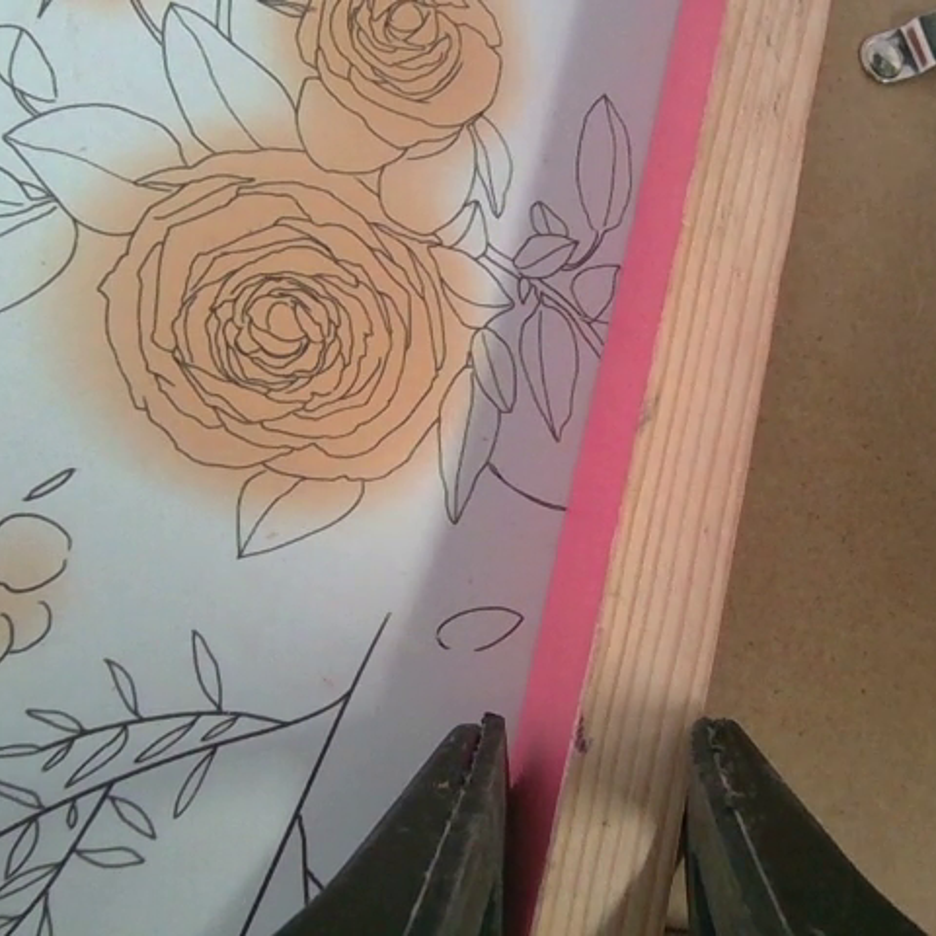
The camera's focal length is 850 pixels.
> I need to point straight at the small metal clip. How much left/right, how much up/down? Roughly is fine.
5 centimeters right and 8 centimeters up.
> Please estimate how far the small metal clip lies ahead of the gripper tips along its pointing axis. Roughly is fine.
7 centimeters.
